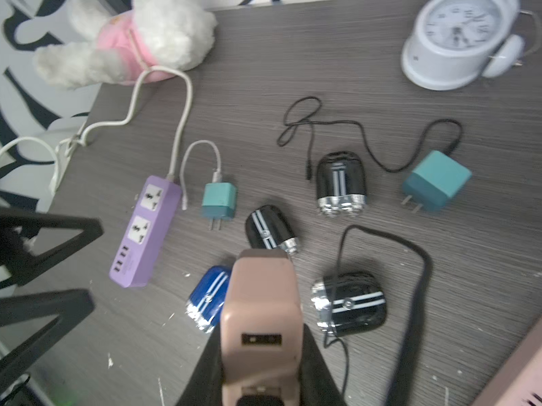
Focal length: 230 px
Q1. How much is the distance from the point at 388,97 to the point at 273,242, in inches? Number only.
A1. 8.9

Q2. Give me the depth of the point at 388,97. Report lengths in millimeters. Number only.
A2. 291

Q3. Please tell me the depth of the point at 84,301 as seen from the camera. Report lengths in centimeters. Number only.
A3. 12.9

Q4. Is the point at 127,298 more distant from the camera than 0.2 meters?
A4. Yes.

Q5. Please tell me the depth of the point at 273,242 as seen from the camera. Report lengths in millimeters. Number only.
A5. 263

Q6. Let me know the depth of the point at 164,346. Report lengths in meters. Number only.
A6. 0.321

